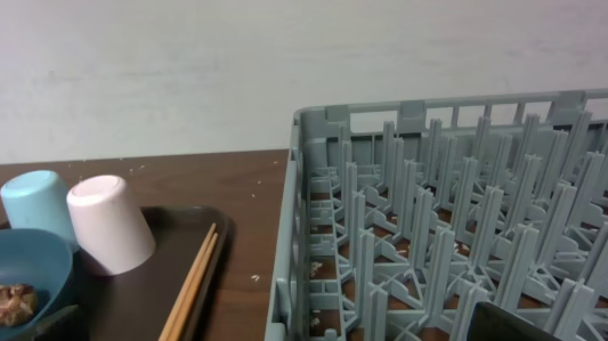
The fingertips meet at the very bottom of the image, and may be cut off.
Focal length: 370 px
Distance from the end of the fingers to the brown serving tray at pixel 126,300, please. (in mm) 291 millimeters.
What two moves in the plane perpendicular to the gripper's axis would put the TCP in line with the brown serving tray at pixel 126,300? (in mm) Left by 145 millimeters, down by 154 millimeters.
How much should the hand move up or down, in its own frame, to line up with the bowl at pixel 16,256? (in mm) Down by 131 millimeters.
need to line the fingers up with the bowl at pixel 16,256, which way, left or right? Left.
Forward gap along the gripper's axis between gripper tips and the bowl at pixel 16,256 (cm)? 23.9 centimeters.
